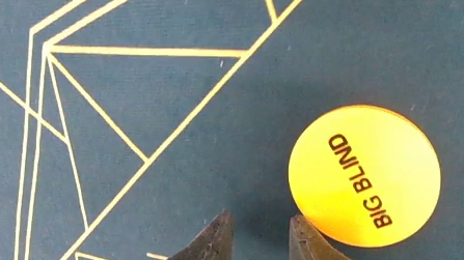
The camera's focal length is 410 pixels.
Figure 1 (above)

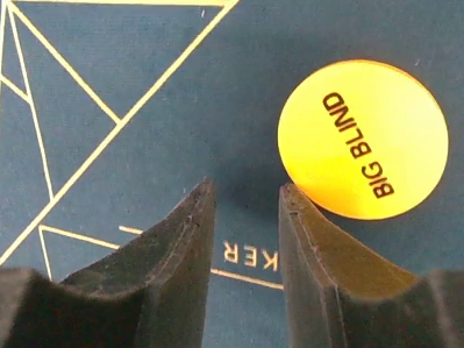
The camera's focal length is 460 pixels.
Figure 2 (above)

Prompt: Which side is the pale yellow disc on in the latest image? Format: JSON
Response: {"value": "right"}

